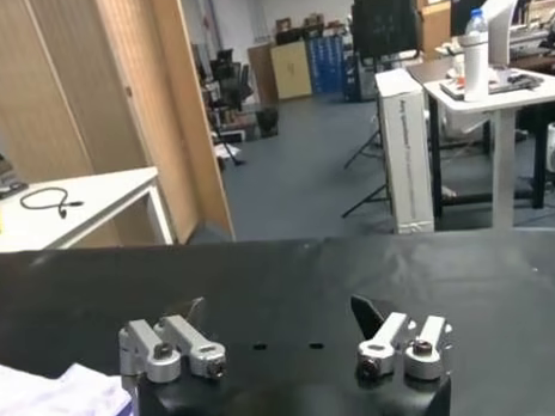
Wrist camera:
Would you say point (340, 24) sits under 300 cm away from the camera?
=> No
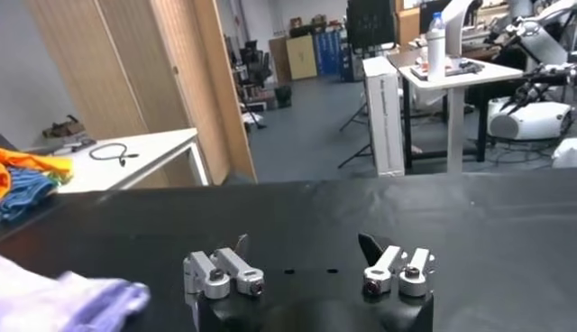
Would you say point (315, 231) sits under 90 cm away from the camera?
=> Yes
